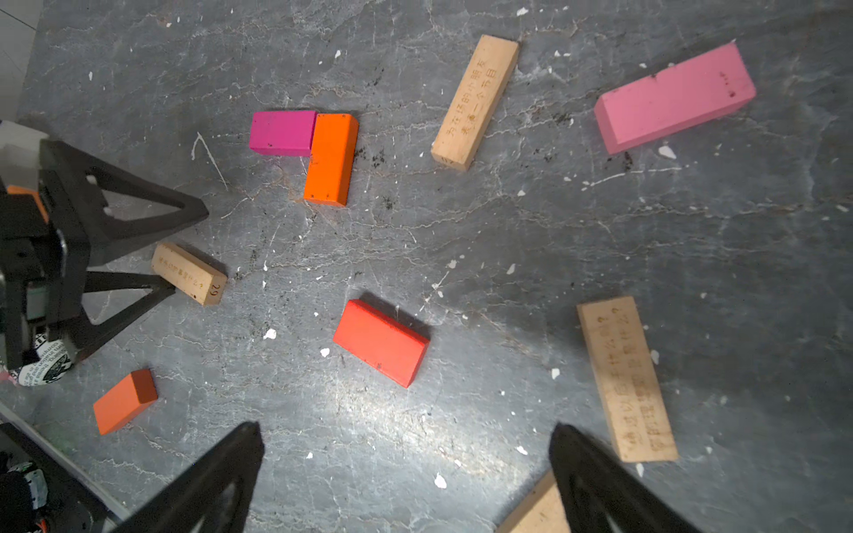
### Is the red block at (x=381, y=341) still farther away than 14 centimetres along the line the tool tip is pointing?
No

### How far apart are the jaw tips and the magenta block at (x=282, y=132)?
22.4 centimetres

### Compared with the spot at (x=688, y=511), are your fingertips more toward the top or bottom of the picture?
Top

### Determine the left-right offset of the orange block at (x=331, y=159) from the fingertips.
Left: 5.9 centimetres

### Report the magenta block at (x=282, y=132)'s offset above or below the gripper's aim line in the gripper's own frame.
Up: 7.1 centimetres

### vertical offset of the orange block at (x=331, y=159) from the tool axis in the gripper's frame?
Up: 5.6 centimetres

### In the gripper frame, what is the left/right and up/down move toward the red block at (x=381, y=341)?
Left: 2.1 centimetres; down: 4.0 centimetres

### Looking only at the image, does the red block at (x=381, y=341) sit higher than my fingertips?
Yes

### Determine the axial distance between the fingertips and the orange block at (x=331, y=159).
16.3 centimetres

